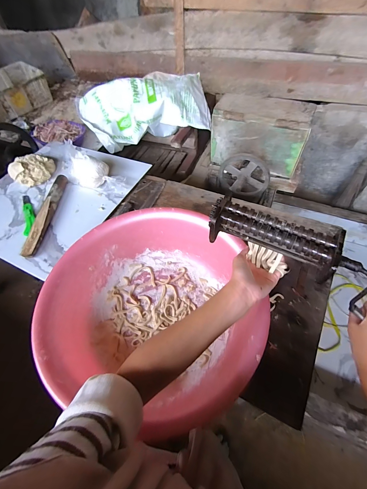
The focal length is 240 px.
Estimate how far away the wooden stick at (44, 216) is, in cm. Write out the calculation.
Edge pixels: (63, 175), (26, 257)
Real size: about 26.9 cm
Apparent size = sqrt((63 - 26)^2 + (257 - 175)^2) = 90 px
Distance = focal length * real size / apparent size = 240 * 26.9 / 90 = 71.7 cm
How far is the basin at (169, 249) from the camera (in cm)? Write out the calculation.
Edge pixels: (31, 325), (270, 325)
Real size: about 48.0 cm
Apparent size = 270 - 31 = 239 px
Distance = focal length * real size / apparent size = 240 * 48.0 / 239 = 48.2 cm
